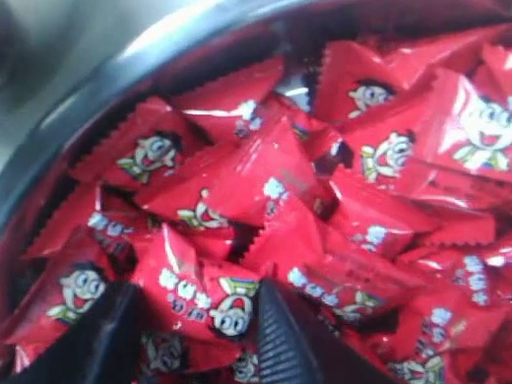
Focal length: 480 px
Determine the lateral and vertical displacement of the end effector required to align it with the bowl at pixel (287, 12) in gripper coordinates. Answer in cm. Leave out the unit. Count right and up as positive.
[1.9, 7.0]
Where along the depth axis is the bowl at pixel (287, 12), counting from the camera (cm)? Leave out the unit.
10.3
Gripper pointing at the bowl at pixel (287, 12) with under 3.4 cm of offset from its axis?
No
